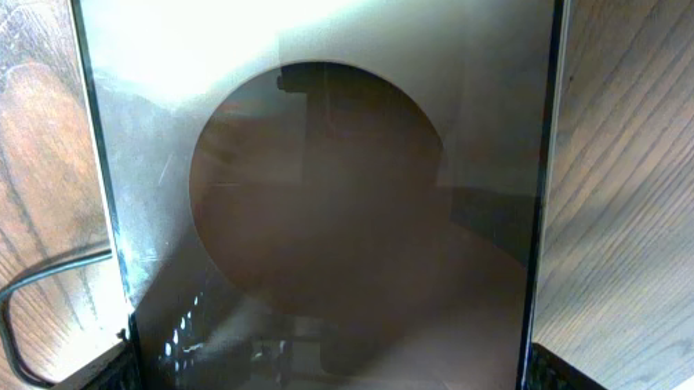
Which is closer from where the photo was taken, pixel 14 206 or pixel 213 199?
pixel 213 199

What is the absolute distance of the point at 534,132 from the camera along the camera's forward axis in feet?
0.284

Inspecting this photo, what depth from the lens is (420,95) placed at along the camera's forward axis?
8.4 centimetres

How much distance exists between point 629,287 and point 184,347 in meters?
0.366

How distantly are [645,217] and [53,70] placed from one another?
1.065 feet

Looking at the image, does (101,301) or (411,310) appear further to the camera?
(101,301)

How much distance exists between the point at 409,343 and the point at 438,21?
0.064m

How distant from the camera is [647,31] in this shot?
0.606 feet

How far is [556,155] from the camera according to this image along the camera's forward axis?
0.754ft

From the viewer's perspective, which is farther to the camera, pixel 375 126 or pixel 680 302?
pixel 680 302

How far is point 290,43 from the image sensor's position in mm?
80

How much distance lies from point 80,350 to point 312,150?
31.3 cm

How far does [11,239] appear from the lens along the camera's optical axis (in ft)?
0.730

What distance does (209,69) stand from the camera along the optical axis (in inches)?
3.18

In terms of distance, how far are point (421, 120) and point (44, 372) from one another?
0.373m

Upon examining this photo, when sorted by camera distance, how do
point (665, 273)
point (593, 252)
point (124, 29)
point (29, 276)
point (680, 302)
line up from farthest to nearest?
point (680, 302) → point (665, 273) → point (593, 252) → point (29, 276) → point (124, 29)

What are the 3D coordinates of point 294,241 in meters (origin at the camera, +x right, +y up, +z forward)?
(-0.010, -0.009, 0.089)

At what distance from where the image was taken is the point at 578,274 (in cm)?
32.4

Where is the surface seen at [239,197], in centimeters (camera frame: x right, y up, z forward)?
(-2.1, -0.1, 8.7)

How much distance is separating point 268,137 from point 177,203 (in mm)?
22

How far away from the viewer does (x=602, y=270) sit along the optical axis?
0.326m

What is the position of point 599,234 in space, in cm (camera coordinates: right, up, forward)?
(16.3, -2.6, 28.9)

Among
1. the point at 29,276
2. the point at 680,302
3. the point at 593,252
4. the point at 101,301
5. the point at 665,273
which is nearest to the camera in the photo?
the point at 29,276
